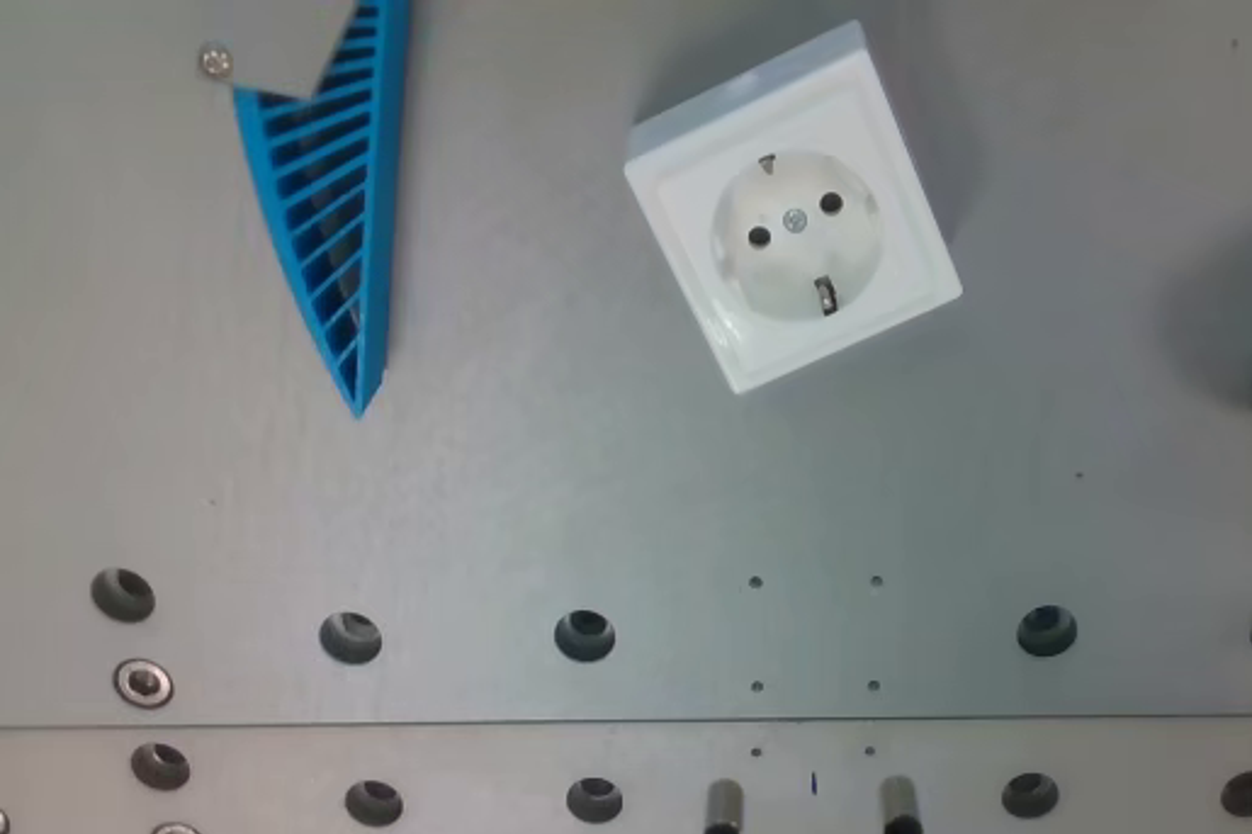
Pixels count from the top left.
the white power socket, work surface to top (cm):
5.2
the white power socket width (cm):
5.9
